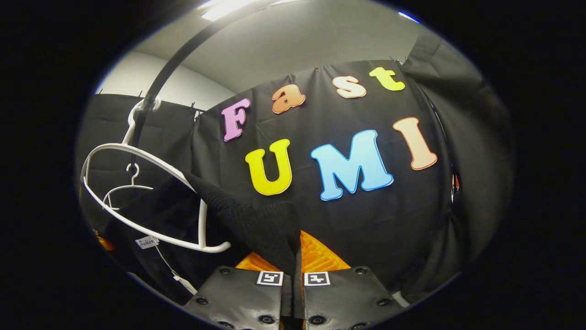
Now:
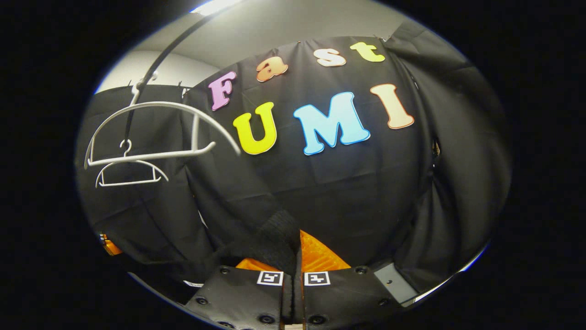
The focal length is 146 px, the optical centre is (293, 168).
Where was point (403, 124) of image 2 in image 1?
[426, 164]
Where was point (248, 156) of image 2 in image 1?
[260, 197]
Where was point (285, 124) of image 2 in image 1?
[302, 165]
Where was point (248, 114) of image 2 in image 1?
[261, 151]
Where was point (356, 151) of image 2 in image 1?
[378, 196]
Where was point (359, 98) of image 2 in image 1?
[381, 136]
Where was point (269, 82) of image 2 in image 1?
[285, 115]
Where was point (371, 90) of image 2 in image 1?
[394, 125]
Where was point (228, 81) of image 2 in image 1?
[242, 110]
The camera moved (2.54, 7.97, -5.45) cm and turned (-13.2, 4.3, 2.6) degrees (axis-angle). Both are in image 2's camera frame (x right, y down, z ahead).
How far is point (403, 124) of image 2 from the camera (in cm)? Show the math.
Same point in image 1: (426, 164)
Lens distortion: too large to triangulate
Depth by eye ≈ 54.5 cm
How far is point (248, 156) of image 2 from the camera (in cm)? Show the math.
Same point in image 1: (260, 197)
Lens distortion: small
With the camera's turn undone = (260, 197) rotated by (13.2, -4.3, -2.6) degrees = (250, 165)
Parallax in y = 165 − 156 = 9 px, too small to triangulate
Depth by eye ≈ 77.8 cm
